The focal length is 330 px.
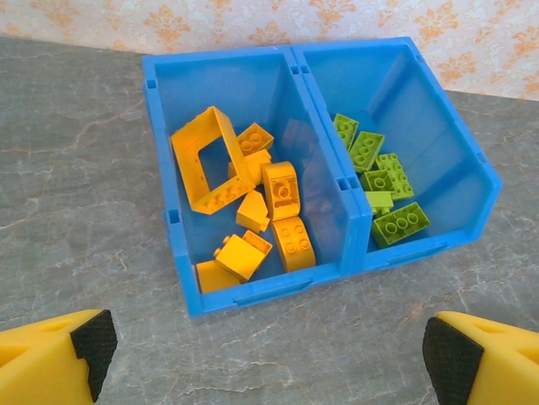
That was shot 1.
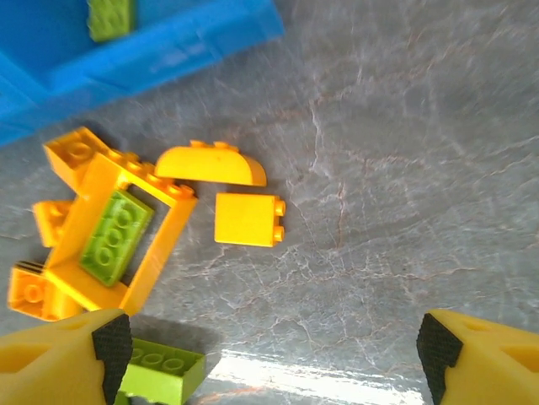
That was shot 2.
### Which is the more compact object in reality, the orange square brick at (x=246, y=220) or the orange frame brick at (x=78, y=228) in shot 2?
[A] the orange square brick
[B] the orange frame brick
A

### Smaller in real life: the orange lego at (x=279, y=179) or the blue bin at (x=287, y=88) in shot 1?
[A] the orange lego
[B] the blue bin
A

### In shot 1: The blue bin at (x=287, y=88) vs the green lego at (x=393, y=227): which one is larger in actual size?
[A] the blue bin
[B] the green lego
A

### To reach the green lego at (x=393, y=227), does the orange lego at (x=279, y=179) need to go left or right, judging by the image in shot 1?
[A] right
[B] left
A

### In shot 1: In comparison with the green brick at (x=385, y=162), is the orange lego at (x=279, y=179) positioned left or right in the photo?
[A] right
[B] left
B

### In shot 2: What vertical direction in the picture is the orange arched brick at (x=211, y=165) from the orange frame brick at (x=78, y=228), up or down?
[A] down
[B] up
B

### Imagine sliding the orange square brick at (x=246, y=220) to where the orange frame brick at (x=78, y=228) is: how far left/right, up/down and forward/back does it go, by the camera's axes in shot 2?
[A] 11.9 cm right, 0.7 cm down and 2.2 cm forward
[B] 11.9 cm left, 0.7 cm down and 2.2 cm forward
B

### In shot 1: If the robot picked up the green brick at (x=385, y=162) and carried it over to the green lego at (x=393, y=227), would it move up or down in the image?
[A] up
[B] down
B

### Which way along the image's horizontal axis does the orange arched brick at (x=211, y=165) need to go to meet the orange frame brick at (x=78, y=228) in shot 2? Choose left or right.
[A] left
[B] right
A

